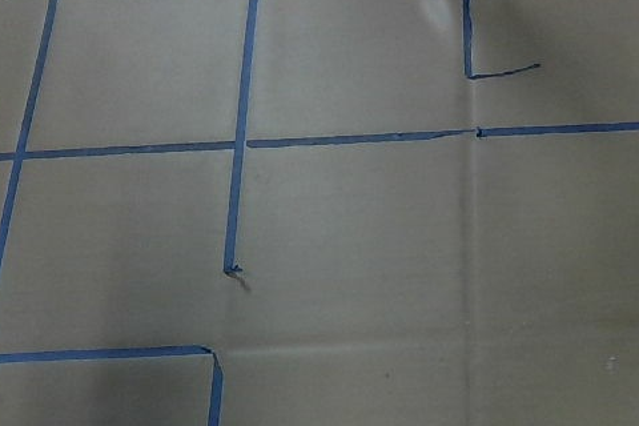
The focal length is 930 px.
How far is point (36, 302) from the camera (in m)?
0.93
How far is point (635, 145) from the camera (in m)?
0.96
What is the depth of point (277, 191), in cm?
96.8
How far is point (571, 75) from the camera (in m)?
1.00
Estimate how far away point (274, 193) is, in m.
0.96
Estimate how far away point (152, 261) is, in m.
0.94
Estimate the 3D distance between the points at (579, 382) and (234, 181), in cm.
42.1
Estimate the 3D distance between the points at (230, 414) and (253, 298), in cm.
12.1
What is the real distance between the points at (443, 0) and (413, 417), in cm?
49.7
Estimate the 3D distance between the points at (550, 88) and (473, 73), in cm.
8.7
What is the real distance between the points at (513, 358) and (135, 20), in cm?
61.9
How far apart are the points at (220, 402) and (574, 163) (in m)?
0.43
